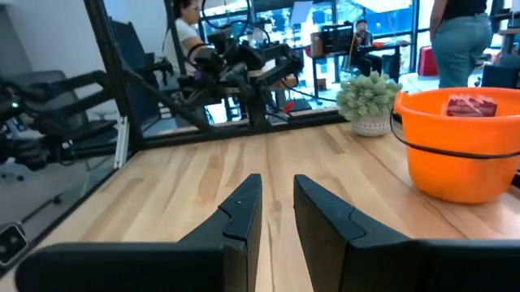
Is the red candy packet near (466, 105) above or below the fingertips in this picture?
The red candy packet near (466, 105) appears above the fingertips in the picture.
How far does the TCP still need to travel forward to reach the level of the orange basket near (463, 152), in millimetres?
189 mm from the fingertips.
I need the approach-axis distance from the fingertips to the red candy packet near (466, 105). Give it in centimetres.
Something like 30.6 cm.
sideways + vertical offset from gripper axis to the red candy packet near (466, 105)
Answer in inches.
Shift 12.3 in right and 1.2 in down.
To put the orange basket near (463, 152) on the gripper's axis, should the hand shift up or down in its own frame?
It's down in the gripper's frame.
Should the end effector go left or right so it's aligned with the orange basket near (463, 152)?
Right, that's it.
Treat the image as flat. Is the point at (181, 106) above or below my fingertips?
In the image, the point at (181, 106) is above the fingertips.
